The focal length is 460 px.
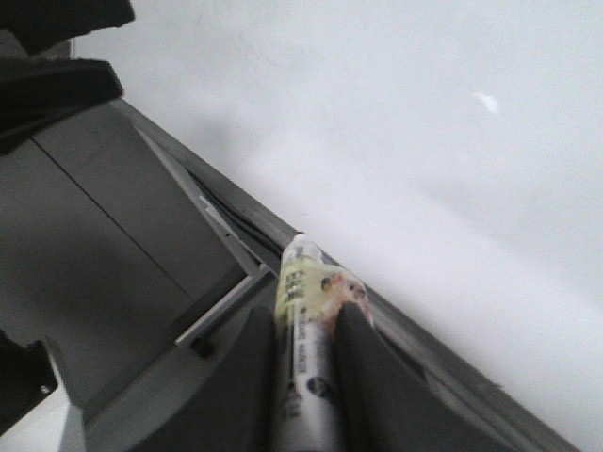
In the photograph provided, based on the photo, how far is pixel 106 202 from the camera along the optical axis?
1050 millimetres

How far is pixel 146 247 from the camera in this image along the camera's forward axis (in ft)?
3.832

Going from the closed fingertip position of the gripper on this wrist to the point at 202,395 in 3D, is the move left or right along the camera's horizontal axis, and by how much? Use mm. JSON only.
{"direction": "left", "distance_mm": 18}

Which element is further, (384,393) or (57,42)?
(57,42)

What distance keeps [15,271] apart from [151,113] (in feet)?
2.269

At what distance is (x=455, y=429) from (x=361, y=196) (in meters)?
0.241

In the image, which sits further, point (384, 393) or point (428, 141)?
point (428, 141)

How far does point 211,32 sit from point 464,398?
37.8 cm

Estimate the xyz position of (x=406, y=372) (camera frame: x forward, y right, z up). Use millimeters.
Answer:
(82, 18, -28)

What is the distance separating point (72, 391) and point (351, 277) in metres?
0.474

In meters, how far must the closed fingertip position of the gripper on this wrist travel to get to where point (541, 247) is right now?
0.146

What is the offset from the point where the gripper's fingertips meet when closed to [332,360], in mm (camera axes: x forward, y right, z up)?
(-22, 5, 2)

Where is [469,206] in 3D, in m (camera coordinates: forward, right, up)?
(0.241, 0.085, 0.005)

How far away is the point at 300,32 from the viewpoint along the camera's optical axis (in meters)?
0.338

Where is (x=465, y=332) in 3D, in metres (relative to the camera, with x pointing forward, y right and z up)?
(0.250, 0.086, -0.063)

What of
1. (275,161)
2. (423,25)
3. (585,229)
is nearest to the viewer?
(585,229)

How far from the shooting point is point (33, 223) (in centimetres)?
98.5

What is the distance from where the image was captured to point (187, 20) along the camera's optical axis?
475 millimetres

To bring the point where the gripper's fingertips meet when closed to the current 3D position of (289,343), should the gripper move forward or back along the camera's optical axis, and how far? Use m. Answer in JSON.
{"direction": "back", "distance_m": 0.020}

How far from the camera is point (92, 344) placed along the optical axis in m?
1.235

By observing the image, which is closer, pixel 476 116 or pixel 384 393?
pixel 384 393

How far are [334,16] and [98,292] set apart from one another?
1.062 m

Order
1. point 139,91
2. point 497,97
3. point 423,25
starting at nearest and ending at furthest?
1. point 497,97
2. point 423,25
3. point 139,91

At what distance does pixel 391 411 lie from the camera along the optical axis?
0.231 feet

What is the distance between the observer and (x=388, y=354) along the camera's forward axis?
0.089 meters

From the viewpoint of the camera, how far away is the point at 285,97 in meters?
0.355

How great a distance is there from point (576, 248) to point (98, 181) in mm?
993
